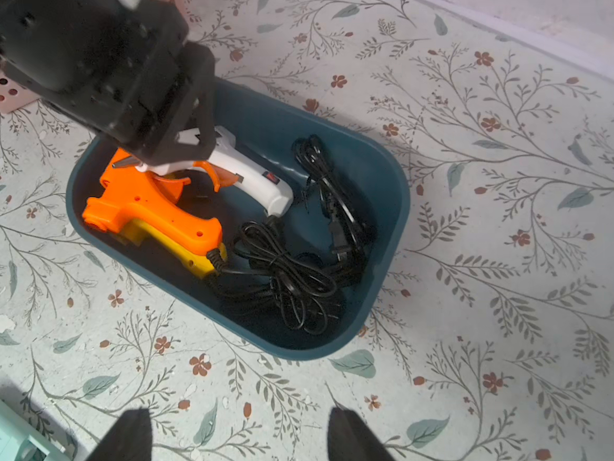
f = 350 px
Distance of the point at (x=3, y=40) from the lens?
Around 4.8 in.

Is the point at (x=287, y=452) at less than 6.4 in from the camera? Write 1 for yes and 0 for no.
0

So how far away from us is the point at (x=460, y=247) in this picture?
Around 12.9 in.

the depth at the point at (x=27, y=432)?
Around 8.9 in.

Say the depth of the point at (x=37, y=421).
Around 9.7 in.

How far does the point at (x=3, y=40) sit from the point at (x=460, y=247)?
Around 13.1 in.

